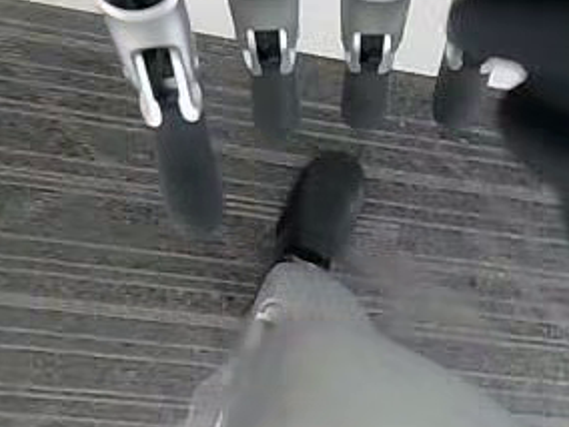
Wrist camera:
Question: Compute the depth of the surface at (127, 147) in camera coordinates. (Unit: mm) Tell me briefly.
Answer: Its depth is about 608 millimetres.

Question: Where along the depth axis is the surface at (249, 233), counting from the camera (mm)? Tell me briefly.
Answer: Around 612 millimetres.

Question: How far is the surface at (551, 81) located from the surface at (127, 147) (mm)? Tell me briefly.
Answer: ~578 millimetres

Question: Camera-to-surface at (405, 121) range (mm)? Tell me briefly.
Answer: About 625 millimetres.

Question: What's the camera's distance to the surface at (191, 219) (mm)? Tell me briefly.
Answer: Looks like 161 millimetres.

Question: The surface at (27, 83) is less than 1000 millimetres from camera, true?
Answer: yes

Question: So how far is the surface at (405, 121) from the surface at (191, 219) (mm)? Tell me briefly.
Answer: Straight line: 495 millimetres.

